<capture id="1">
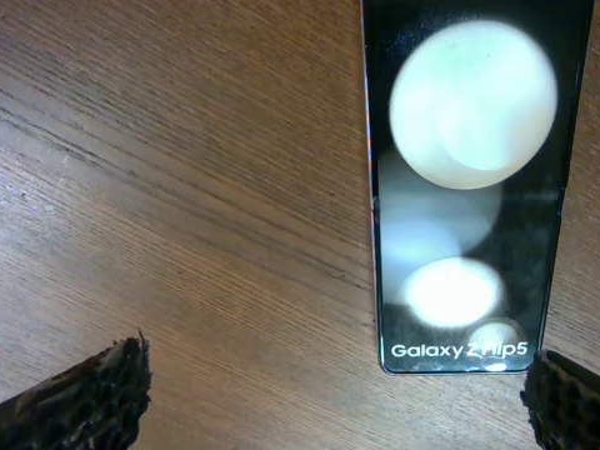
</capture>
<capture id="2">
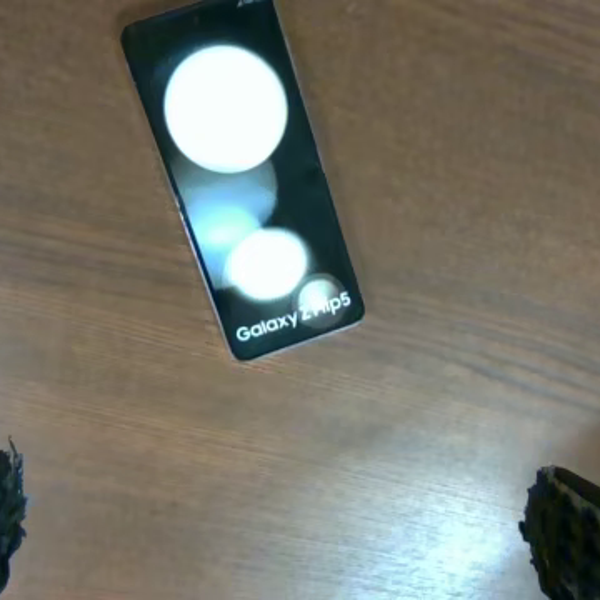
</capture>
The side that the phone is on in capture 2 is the left.
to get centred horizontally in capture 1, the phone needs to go left.
